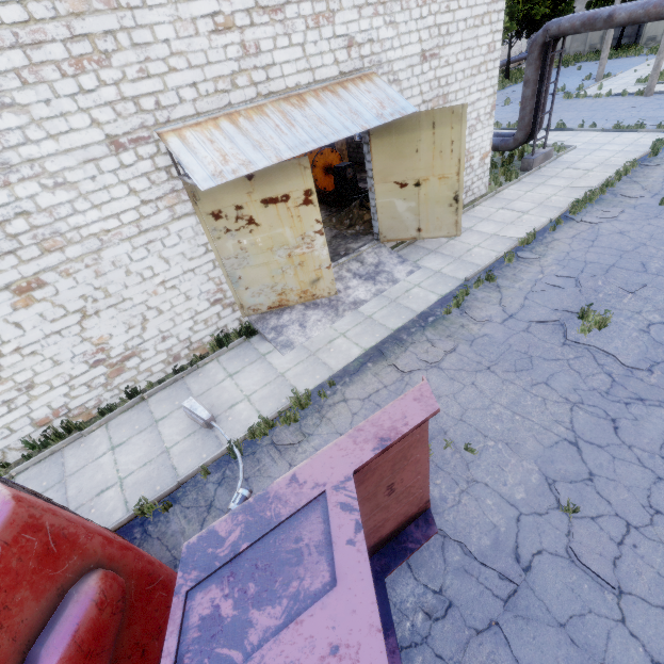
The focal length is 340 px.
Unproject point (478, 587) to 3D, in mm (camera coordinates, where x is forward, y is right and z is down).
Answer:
(4639, 1989, 3483)

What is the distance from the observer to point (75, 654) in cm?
326

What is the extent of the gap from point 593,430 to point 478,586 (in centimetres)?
347

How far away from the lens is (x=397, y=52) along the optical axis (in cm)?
958

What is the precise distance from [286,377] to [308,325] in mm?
1933

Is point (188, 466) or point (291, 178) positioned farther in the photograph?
point (291, 178)

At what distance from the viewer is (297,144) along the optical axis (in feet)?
24.7

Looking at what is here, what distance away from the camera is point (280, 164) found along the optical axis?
7827 mm

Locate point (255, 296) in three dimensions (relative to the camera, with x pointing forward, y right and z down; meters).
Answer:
(9.87, -2.22, -1.02)

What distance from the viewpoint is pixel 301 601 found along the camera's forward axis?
2381 mm

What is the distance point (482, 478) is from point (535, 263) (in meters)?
7.28

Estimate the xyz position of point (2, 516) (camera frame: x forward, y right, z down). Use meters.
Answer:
(3.26, -3.11, 1.74)

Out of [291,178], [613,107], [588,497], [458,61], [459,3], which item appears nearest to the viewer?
[588,497]

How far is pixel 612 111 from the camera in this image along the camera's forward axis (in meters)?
20.9

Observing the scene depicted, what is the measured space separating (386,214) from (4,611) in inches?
460

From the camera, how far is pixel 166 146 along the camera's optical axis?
271 inches

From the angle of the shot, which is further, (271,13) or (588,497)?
(271,13)

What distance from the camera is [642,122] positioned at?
17.1m

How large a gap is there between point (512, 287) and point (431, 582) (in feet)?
25.2

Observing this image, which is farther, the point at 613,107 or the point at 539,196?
the point at 613,107

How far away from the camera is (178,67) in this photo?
6857 mm

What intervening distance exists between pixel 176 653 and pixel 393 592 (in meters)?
3.51

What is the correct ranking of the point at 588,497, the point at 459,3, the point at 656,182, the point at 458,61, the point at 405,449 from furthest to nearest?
the point at 656,182 > the point at 458,61 > the point at 459,3 > the point at 588,497 > the point at 405,449
